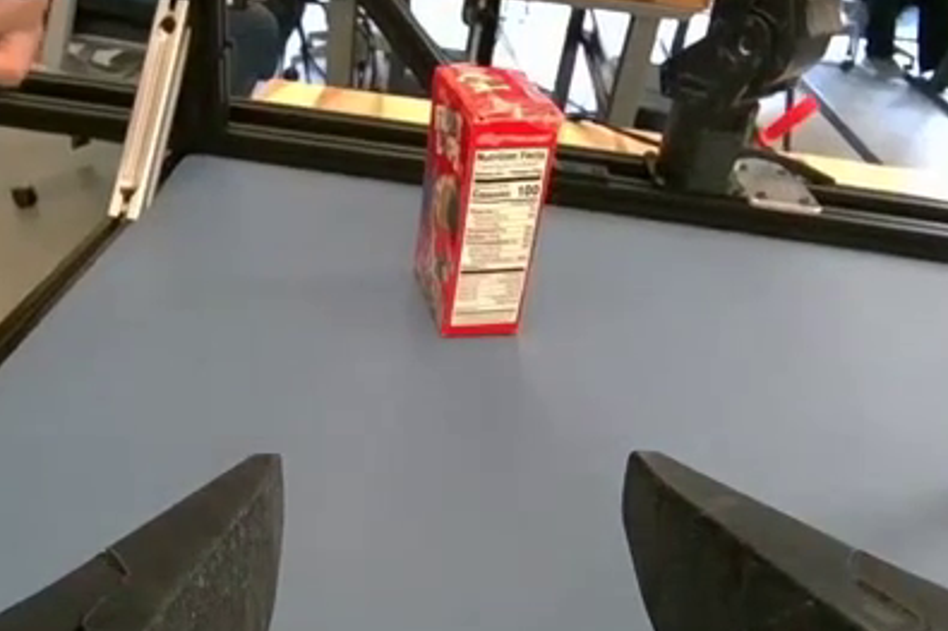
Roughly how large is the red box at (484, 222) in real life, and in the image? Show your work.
Real size ~ 13.2 cm
Endpoints: (473, 335), (500, 70)
Size in the image = sqrt((500 - 473)**2 + (335 - 70)**2) = 266 px
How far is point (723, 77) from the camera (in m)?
0.50
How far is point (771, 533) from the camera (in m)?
0.08
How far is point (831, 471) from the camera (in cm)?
35.5
